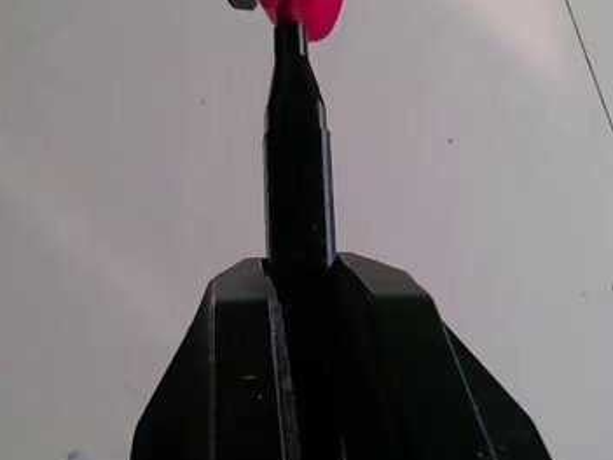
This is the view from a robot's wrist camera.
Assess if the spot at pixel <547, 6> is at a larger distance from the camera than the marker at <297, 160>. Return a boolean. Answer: true
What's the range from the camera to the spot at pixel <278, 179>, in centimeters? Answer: 9.8 cm
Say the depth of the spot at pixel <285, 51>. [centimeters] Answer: 10.4 cm
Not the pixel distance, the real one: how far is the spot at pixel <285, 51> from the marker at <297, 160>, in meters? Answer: 0.017 m
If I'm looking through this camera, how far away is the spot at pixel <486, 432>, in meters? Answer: 0.066 m
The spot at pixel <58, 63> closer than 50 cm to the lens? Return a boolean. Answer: true
